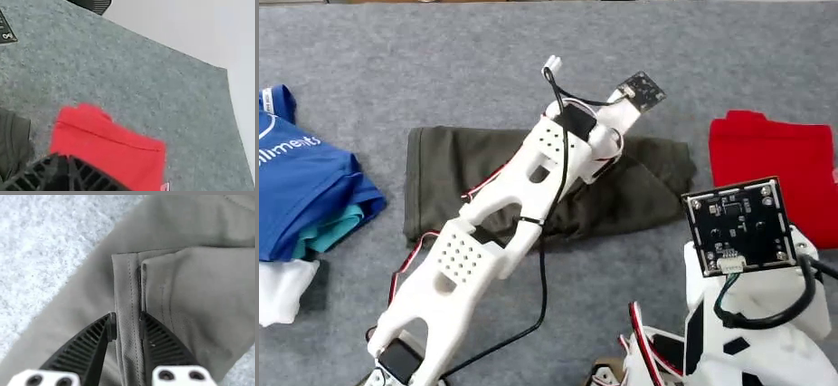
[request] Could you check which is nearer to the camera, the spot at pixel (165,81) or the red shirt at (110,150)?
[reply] red shirt at (110,150)
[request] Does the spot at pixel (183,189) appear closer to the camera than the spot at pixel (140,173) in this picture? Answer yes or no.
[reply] no
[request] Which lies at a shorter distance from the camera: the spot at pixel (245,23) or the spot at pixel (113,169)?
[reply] spot at pixel (113,169)
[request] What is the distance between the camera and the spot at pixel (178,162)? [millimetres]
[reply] 555
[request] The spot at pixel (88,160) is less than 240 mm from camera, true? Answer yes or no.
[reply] no
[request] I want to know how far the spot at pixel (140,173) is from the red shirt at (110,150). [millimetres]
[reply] 47
